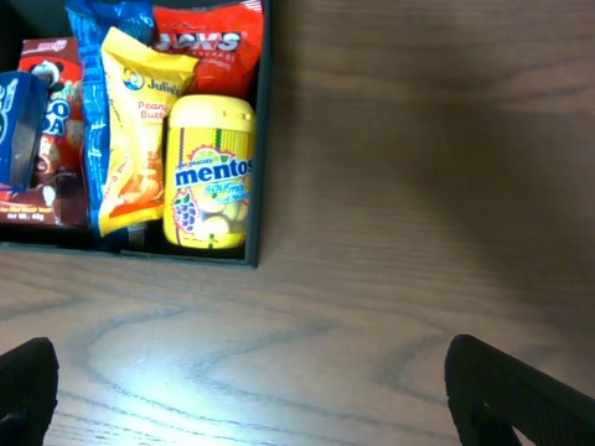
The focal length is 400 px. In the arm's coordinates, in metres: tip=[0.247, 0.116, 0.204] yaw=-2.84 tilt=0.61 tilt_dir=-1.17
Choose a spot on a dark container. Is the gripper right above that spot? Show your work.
Dark container: pixel (19, 20)
Going straight down, the gripper lands at: (266, 317)
Error right in the picture: about -0.184 m
Error up in the picture: about 0.220 m
Picture right, in the arm's axes = (cos(yaw), sin(yaw)) = (cos(-2.84), sin(-2.84)) = (-0.955, -0.297)
Picture up, in the arm's axes = (-sin(yaw), cos(yaw)) = (0.297, -0.955)
Move = error right * picture right + error up * picture up = -0.184 * (-0.955, -0.297) + 0.220 * (0.297, -0.955) = (0.241, -0.155) m
Target = tip + move = (0.247, 0.116) + (0.241, -0.155) = (0.488, -0.039) m
Distance to move = sqrt(0.241^2 + (-0.155)^2) = 0.287 m
Lined up (within 0.02 m)? 0.287 >= 0.02, so no
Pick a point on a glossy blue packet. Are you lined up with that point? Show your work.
Glossy blue packet: pixel (16, 94)
Going straight down, the gripper lands at: (266, 317)
Error right in the picture: about -0.158 m
Error up in the picture: about 0.142 m
Picture right, in the arm's axes = (cos(yaw), sin(yaw)) = (cos(-2.84), sin(-2.84)) = (-0.955, -0.297)
Picture up, in the arm's axes = (-sin(yaw), cos(yaw)) = (0.297, -0.955)
Move = error right * picture right + error up * picture up = -0.158 * (-0.955, -0.297) + 0.142 * (0.297, -0.955) = (0.193, -0.089) m
Target = tip + move = (0.247, 0.116) + (0.193, -0.089) = (0.440, 0.027) m
Distance to move = sqrt(0.193^2 + (-0.089)^2) = 0.213 m
Lined up (within 0.02 m)? 0.213 >= 0.02, so no
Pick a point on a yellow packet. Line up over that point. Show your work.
Yellow packet: pixel (148, 74)
Going straight down, the gripper lands at: (266, 317)
Error right in the picture: about -0.068 m
Error up in the picture: about 0.146 m
Picture right, in the arm's axes = (cos(yaw), sin(yaw)) = (cos(-2.84), sin(-2.84)) = (-0.955, -0.297)
Picture up, in the arm's axes = (-sin(yaw), cos(yaw)) = (0.297, -0.955)
Move = error right * picture right + error up * picture up = -0.068 * (-0.955, -0.297) + 0.146 * (0.297, -0.955) = (0.108, -0.119) m
Target = tip + move = (0.247, 0.116) + (0.108, -0.119) = (0.355, -0.003) m
Distance to move = sqrt(0.108^2 + (-0.119)^2) = 0.161 m
Lined up before moving (within 0.02 m)? 0.161 >= 0.02, so no
